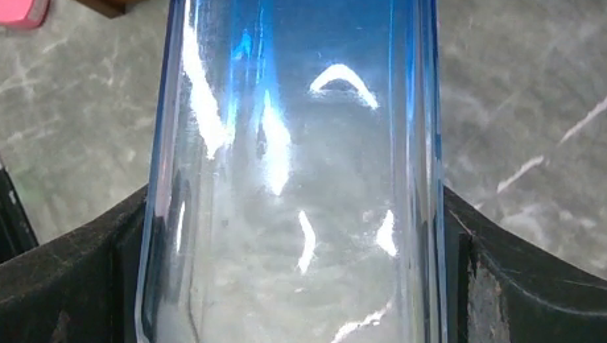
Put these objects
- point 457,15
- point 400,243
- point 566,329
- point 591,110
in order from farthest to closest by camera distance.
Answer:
point 457,15, point 591,110, point 400,243, point 566,329

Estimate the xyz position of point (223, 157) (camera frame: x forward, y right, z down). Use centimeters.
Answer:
(11.8, -1.6, -0.3)

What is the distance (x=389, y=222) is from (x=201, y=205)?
0.124 ft

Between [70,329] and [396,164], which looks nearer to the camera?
[70,329]

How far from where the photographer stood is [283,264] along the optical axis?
113mm

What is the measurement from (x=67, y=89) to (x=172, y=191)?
38.4 cm

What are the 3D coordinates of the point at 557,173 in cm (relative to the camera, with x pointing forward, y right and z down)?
(30.4, 13.7, 0.1)

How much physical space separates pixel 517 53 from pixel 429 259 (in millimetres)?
247

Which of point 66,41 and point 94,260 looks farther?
point 66,41

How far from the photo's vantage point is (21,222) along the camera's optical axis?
457mm

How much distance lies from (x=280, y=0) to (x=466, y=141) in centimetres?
22.7

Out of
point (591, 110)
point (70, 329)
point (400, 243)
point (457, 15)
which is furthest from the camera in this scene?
point (457, 15)

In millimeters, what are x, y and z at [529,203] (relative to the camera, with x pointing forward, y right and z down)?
(308, 123, 17)

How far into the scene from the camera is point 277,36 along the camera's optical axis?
12.1cm

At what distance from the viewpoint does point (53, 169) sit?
17.88 inches

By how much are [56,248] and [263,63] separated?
0.174 ft

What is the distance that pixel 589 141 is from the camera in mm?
300

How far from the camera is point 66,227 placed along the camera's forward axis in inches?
17.29

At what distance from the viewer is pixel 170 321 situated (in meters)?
0.114

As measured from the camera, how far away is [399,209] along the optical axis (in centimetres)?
11.3

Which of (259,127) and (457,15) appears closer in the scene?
(259,127)

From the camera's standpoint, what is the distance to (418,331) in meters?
0.109
